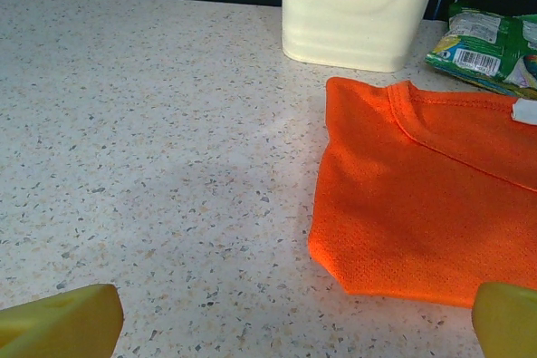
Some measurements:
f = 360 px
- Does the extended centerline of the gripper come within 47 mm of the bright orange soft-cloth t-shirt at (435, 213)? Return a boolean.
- false
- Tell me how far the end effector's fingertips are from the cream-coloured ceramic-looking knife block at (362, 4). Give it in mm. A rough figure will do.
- roughly 245 mm
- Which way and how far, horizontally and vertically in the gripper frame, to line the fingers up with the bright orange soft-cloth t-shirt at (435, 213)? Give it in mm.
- right by 72 mm, then down by 27 mm
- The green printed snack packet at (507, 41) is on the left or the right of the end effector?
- right
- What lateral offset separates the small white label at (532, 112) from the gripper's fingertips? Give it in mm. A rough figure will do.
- right by 153 mm
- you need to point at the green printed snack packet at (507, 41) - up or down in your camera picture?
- up
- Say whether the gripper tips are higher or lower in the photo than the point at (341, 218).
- lower
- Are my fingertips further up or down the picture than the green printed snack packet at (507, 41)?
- down
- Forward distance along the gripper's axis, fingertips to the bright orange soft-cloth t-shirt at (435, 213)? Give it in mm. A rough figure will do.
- roughly 85 mm
